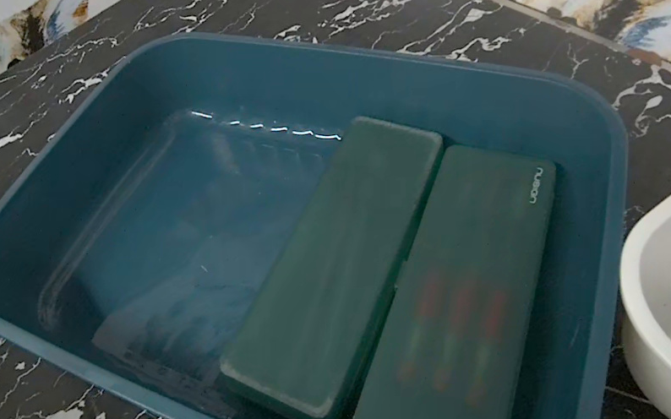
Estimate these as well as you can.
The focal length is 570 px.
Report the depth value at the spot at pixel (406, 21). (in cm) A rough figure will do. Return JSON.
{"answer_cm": 52}
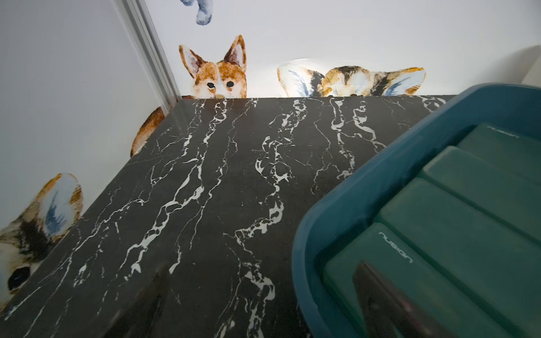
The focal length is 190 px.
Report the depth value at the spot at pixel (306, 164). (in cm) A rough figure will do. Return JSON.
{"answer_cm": 26}
